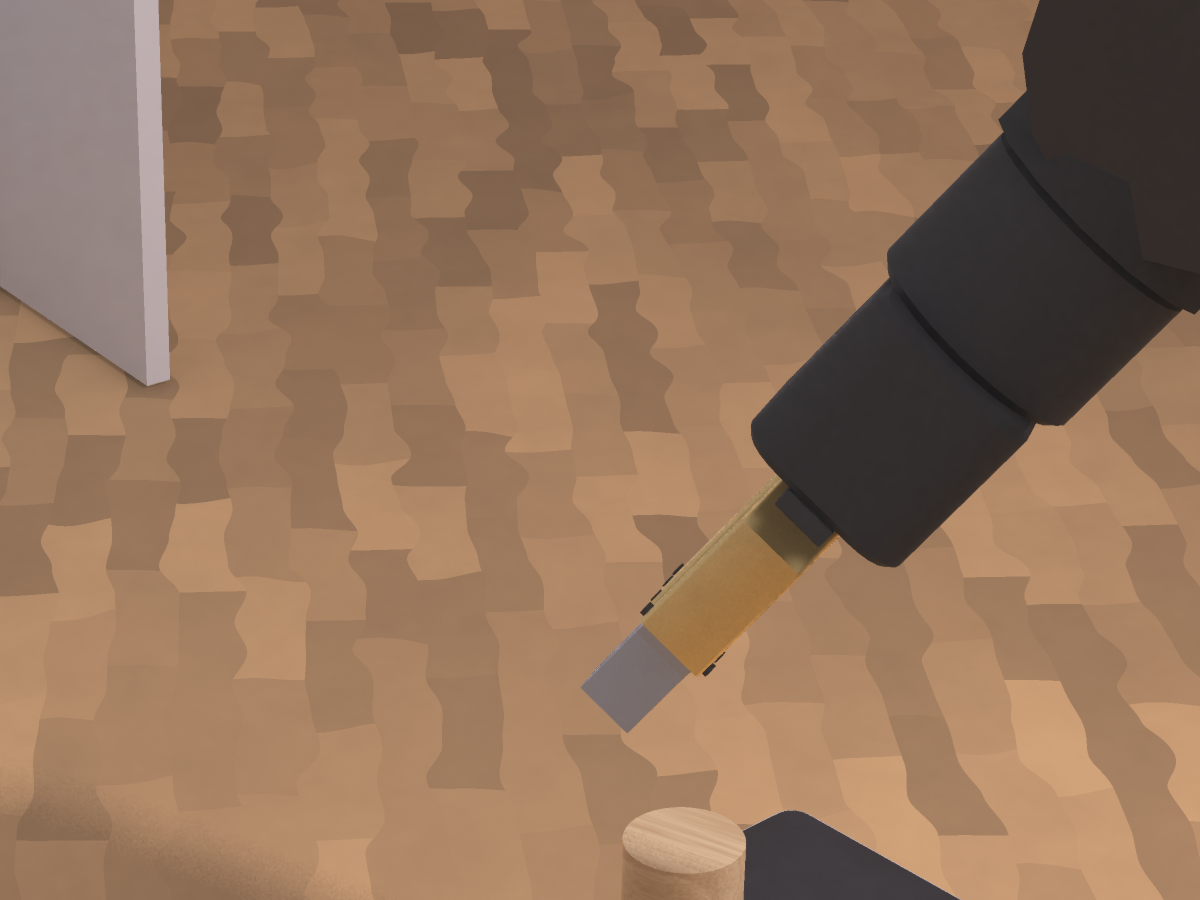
measured depth of pixel (1050, 225) ... 0.99 metres
measured depth of pixel (1088, 525) ... 1.76 metres
measured depth of pixel (773, 500) ... 1.03 metres
measured depth of pixel (1133, 324) ... 1.00 metres
measured depth of pixel (680, 825) ... 1.36 metres
measured depth of pixel (237, 885) ... 1.46 metres
